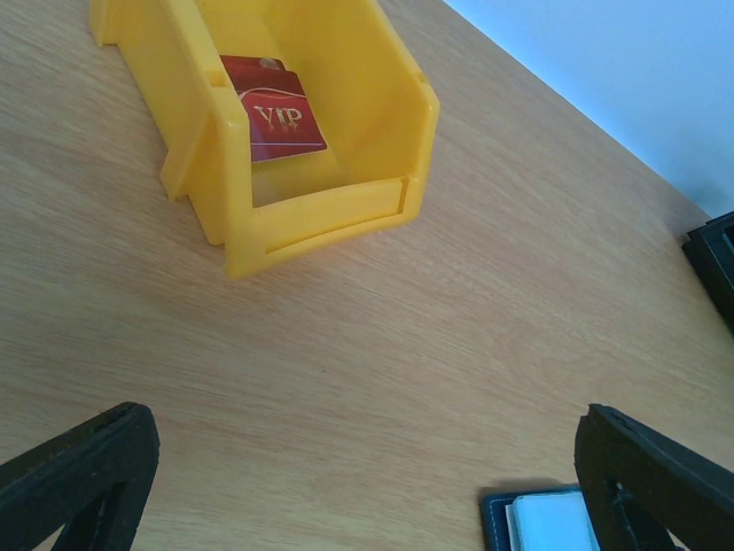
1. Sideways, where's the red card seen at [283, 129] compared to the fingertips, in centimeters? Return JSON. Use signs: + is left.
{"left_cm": 4.9}
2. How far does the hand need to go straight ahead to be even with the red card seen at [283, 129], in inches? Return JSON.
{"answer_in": 7.7}
